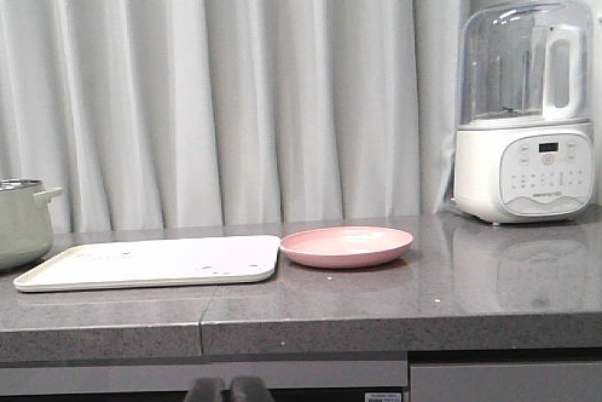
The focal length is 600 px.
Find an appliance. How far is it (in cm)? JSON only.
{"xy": [525, 148], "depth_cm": 98.4}
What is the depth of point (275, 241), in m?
1.022
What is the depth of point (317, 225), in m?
1.203
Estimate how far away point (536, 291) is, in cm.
69.7
